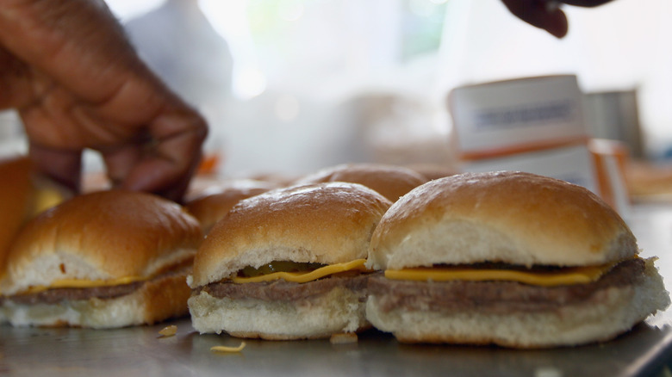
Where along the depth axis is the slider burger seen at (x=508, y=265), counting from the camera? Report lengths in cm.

Close to 20.0 cm.

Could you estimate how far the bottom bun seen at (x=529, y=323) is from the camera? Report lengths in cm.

I'd estimate 19.2 cm.

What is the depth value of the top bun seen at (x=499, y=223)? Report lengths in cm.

19.4 cm, roughly.

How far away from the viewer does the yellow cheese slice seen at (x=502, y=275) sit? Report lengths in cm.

Looks like 19.4 cm.

